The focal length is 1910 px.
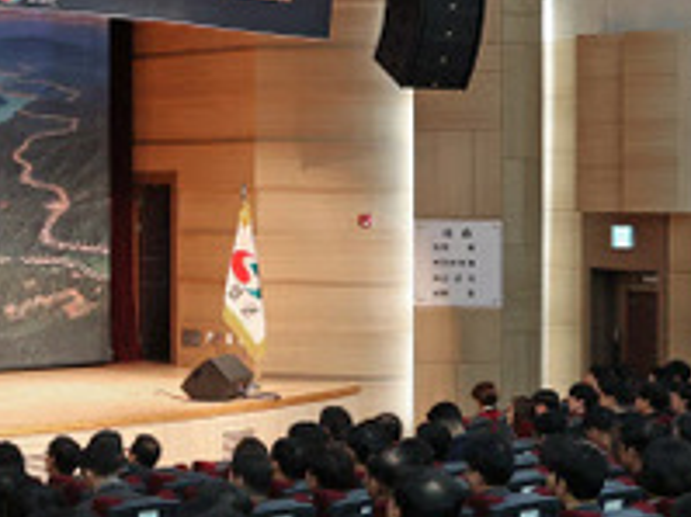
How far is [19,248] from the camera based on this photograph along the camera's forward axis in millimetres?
14878

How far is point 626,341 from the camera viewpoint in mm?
14831

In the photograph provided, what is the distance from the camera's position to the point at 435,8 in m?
12.1

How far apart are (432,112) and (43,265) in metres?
3.29

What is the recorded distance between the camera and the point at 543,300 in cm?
1494

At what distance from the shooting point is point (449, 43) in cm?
1227

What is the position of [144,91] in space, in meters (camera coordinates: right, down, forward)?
(-1.66, -1.37, 15.64)

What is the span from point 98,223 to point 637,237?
168 inches

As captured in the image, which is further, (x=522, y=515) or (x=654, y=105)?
(x=654, y=105)

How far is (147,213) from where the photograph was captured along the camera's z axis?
623 inches

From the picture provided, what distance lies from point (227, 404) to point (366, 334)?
7.80ft

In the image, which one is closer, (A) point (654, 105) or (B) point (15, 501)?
(B) point (15, 501)

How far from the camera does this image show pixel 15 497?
575 cm

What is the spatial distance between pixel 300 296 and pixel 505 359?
1634 millimetres

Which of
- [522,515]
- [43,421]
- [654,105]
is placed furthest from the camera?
[654,105]

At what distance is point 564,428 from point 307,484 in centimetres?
202

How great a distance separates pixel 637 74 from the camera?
46.7ft

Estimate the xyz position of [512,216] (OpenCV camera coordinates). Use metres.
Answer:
(1.26, -0.31, 14.62)

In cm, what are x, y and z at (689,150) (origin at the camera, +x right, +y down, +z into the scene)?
(249, -78, 1410)

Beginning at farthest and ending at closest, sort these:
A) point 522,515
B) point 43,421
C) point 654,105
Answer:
1. point 654,105
2. point 43,421
3. point 522,515

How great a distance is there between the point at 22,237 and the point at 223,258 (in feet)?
5.23

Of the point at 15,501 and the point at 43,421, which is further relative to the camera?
the point at 43,421

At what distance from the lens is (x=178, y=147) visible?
15.4 meters
